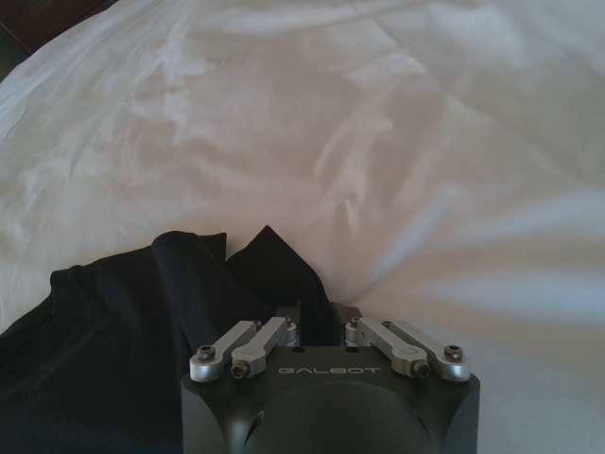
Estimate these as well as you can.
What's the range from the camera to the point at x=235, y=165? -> 35.5 cm
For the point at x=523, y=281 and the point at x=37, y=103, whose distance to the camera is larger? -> the point at x=37, y=103
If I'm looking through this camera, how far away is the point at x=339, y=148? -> 30.5 cm
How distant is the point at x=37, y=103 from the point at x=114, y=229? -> 61.1 cm
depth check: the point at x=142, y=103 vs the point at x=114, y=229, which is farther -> the point at x=142, y=103
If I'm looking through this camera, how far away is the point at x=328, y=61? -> 38.3 cm
